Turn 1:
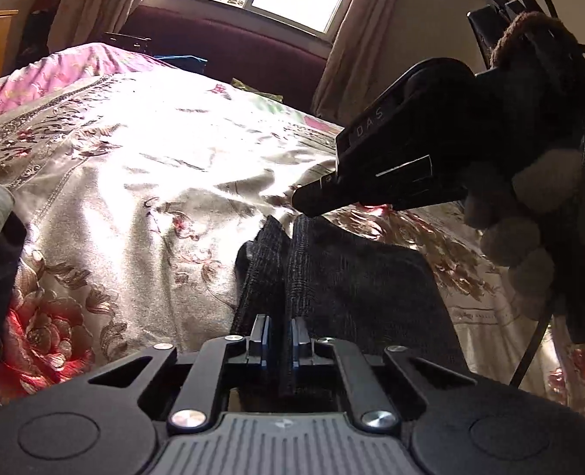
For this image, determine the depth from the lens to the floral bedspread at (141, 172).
33.2 cm
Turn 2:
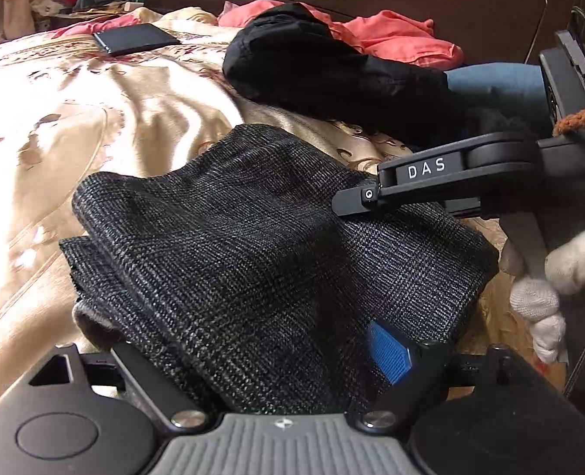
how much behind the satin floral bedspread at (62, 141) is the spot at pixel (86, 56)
22.7 cm
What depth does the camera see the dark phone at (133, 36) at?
56.8 cm
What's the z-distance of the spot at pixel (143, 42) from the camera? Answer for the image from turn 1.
143.3 cm
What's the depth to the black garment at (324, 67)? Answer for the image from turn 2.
33.6 cm
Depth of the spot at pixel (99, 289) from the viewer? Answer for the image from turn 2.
10.8 cm
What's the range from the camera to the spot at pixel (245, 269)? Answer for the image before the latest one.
27.0 cm
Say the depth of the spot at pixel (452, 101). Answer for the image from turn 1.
11.3 cm
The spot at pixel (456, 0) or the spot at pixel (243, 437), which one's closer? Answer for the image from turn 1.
the spot at pixel (243, 437)
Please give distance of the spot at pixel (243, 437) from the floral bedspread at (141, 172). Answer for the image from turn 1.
34.1 cm
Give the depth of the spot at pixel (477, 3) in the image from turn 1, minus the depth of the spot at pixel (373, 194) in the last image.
141.5 cm
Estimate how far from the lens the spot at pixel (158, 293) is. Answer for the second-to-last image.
21.6 cm
